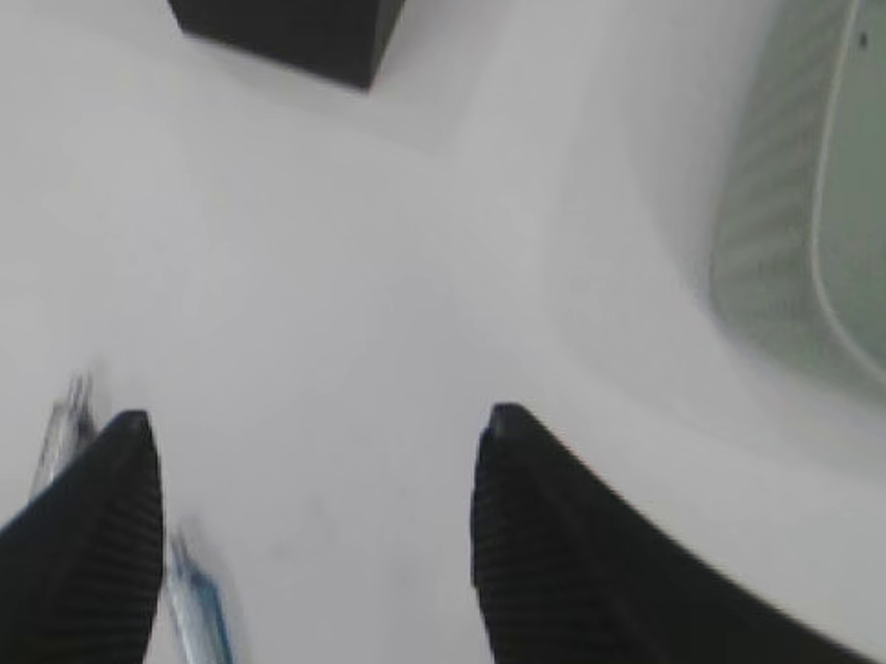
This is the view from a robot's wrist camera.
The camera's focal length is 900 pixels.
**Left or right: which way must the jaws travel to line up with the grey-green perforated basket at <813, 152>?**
Right!

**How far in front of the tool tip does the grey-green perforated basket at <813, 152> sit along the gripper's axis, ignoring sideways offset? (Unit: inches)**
4.1 inches from the fingertips.

